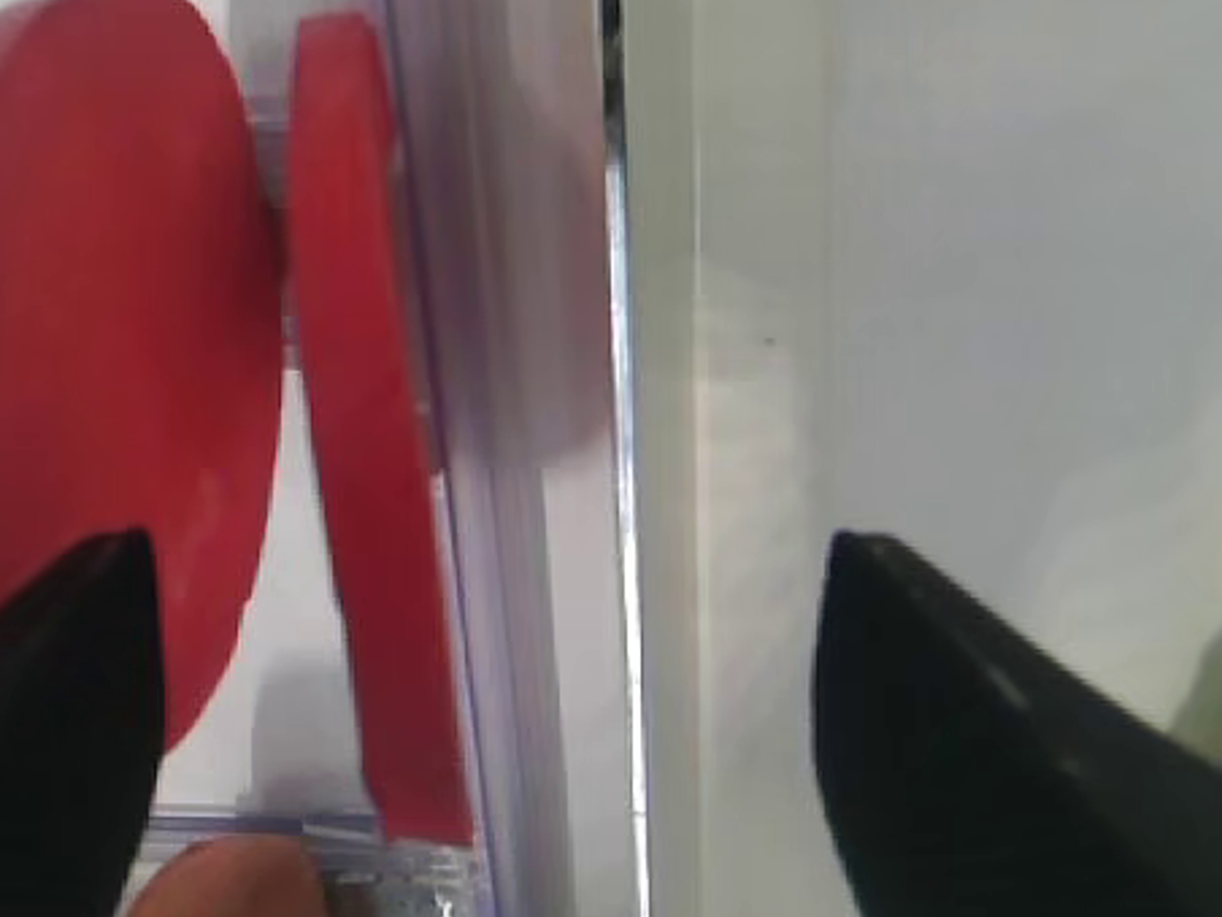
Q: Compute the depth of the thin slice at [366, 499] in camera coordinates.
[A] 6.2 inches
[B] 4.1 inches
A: B
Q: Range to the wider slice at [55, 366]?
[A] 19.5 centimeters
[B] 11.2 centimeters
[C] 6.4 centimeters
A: B
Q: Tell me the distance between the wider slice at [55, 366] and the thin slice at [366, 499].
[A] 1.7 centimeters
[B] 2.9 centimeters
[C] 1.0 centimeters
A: B
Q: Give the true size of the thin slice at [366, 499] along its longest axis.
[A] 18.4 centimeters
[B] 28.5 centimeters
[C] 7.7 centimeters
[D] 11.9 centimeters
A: C
